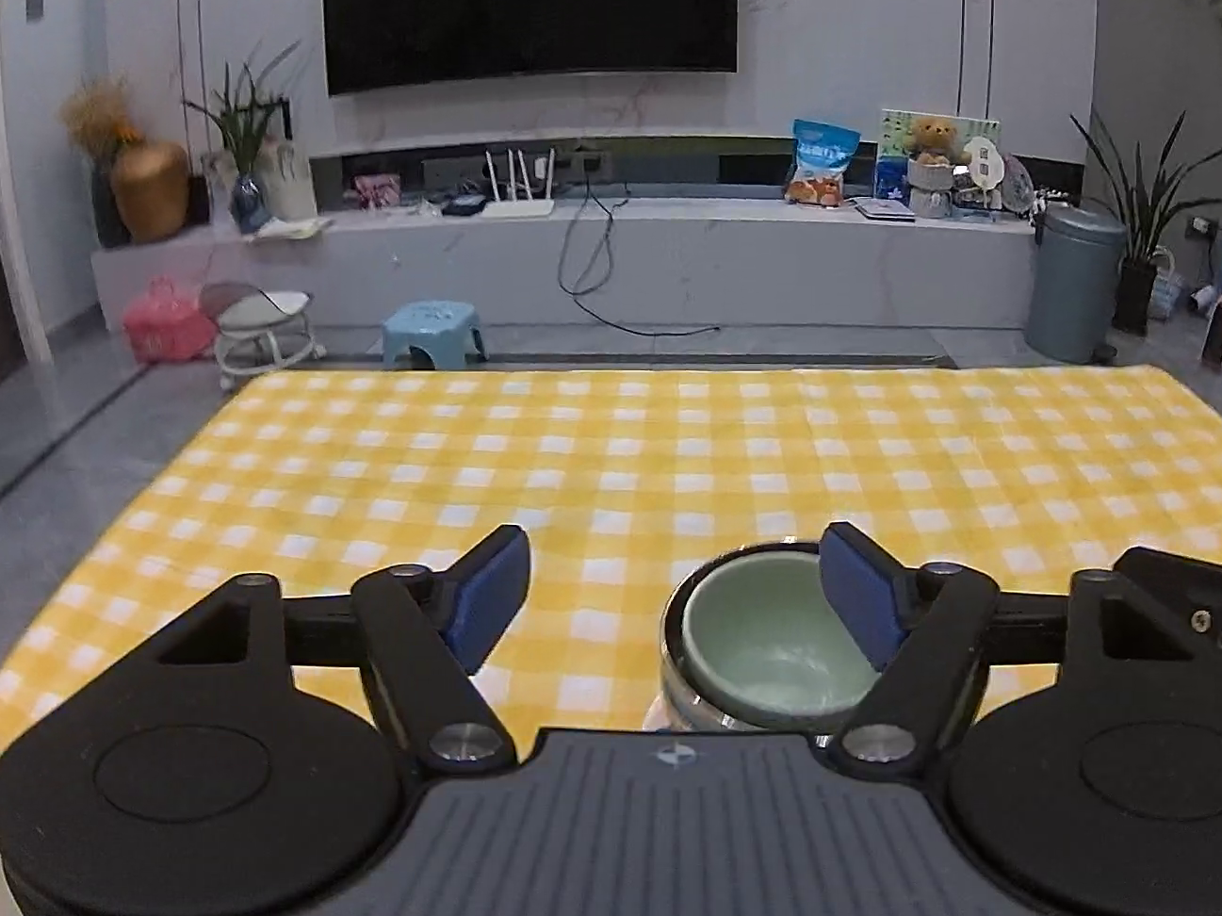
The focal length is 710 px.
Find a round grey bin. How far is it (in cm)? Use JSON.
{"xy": [1082, 249], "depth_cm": 160.3}
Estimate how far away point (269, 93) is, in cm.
188.2
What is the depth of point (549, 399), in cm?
70.3
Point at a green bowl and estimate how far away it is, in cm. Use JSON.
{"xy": [762, 636], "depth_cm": 29.9}
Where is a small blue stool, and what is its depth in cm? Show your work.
Location: (437, 330)
Edges: (382, 335), (480, 335)
Apparent size = 480 − 382 = 98 px
True size ≈ 23.7 cm
Distance from the camera = focal length × true size / apparent size = 710 × 23.7 / 98 = 171.7 cm
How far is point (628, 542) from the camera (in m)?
0.503
